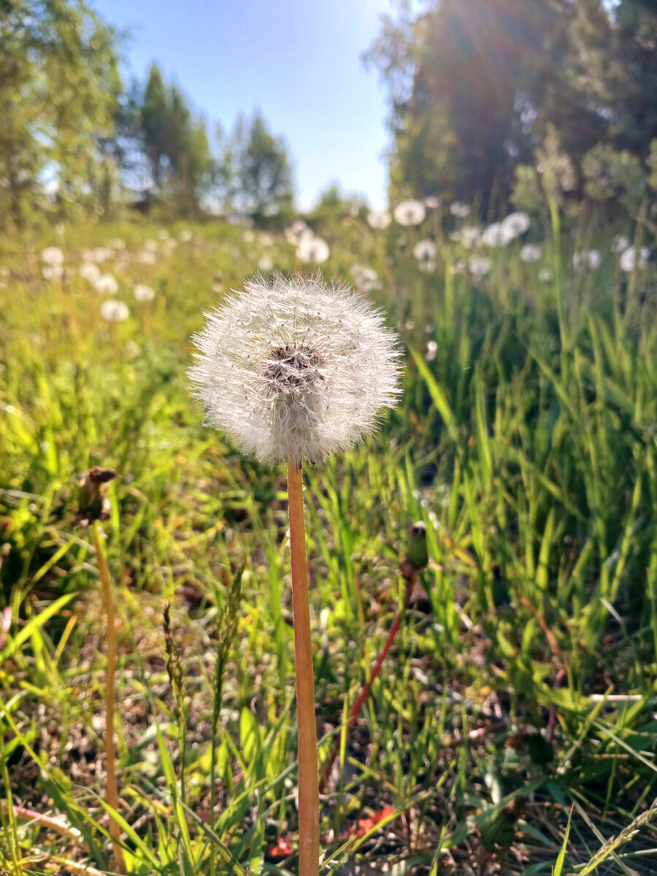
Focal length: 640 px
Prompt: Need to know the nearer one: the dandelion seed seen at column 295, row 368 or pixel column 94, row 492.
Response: dandelion seed seen at column 295, row 368

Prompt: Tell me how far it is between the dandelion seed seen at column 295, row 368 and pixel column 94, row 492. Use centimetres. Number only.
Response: 7.8

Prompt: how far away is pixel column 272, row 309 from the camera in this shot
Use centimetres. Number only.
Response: 15.4

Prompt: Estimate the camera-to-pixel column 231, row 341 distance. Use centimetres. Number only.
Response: 15.2

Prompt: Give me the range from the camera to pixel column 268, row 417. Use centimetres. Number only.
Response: 14.0

